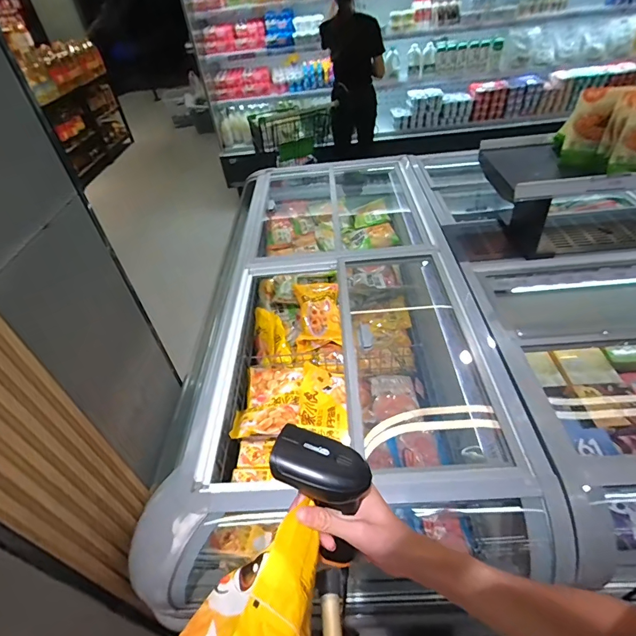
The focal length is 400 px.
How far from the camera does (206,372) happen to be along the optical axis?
107.7cm

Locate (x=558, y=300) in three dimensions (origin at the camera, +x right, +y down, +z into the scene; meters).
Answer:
(0.832, -0.060, 1.378)

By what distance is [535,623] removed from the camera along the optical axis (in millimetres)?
374

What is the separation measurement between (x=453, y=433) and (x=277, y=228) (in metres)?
1.331

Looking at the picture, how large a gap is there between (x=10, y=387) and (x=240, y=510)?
1.411 feet

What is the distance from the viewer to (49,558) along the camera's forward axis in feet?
2.069

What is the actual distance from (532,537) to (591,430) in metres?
0.484

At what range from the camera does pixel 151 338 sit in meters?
1.013

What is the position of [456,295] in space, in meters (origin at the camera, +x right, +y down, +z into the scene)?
(0.395, -0.063, 1.135)

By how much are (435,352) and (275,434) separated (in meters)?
0.573

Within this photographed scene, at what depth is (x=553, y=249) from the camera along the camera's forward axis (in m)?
1.296

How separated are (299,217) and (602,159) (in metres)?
1.304

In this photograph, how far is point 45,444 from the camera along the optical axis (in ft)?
2.074

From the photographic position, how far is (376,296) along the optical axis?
166.3 cm

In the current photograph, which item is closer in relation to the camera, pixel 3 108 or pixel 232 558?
pixel 3 108

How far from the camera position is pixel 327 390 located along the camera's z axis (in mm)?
1336

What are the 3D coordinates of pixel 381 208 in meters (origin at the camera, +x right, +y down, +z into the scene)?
(0.317, -0.548, 2.005)

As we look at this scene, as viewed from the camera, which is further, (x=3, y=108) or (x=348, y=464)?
(x=3, y=108)

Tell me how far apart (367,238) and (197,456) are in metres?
1.245

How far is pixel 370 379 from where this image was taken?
1339mm

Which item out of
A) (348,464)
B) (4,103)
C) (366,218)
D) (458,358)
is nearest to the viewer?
(348,464)

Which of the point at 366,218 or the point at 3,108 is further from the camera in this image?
the point at 366,218

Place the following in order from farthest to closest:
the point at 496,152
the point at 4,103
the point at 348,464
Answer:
1. the point at 496,152
2. the point at 4,103
3. the point at 348,464
